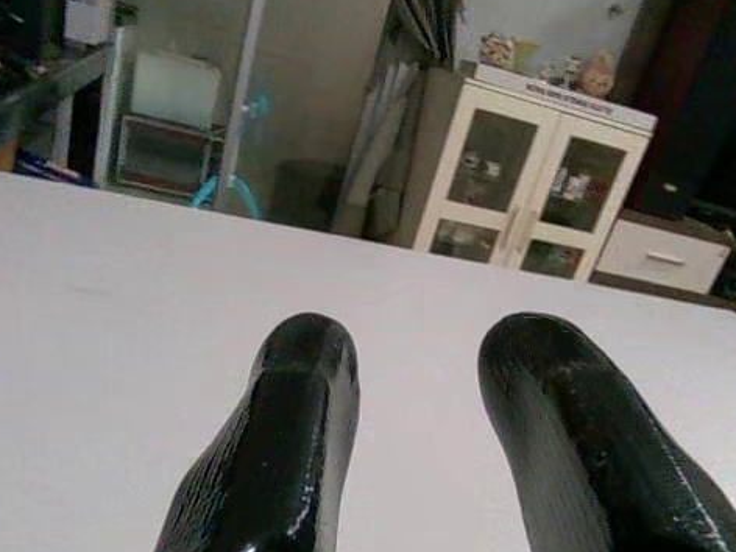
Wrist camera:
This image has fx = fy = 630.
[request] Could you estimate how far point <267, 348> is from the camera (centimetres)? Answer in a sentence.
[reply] Point <267, 348> sits about 9.2 cm away.
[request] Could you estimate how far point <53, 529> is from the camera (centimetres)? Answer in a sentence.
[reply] Point <53, 529> sits about 20.5 cm away.
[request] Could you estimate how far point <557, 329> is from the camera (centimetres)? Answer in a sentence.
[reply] Point <557, 329> sits about 9.3 cm away.
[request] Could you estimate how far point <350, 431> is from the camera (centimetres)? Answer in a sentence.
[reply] Point <350, 431> sits about 8.7 cm away.
